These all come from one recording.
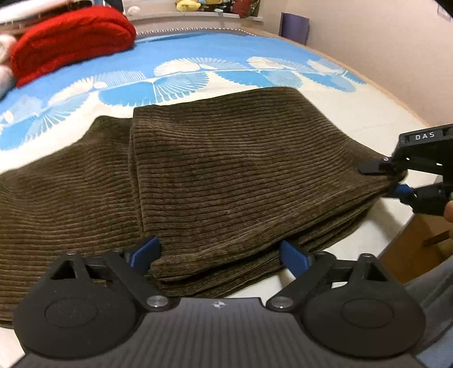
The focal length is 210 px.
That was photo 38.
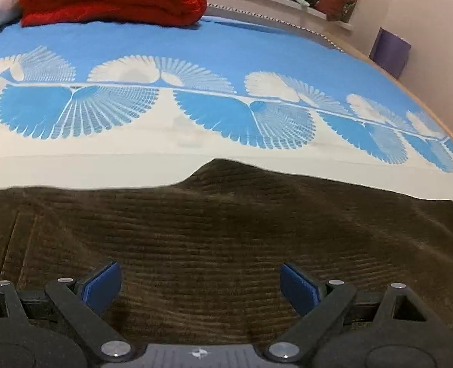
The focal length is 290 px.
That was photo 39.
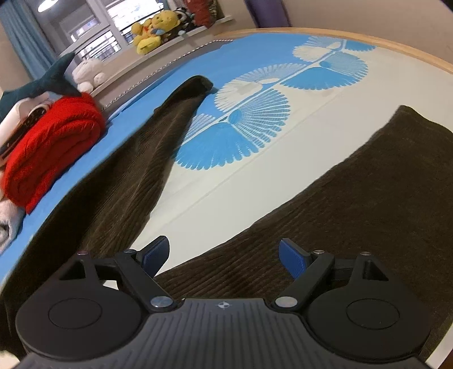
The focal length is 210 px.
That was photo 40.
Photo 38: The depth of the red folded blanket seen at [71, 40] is 20 in.
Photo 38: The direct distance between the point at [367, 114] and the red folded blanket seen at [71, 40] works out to 41 in.
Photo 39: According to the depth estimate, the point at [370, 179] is 18 in from the camera.
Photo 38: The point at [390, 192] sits 7 in from the camera.
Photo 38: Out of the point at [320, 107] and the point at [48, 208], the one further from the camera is the point at [320, 107].
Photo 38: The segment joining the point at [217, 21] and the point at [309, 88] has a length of 45 in.
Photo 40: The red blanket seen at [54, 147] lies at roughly 24 in from the camera.
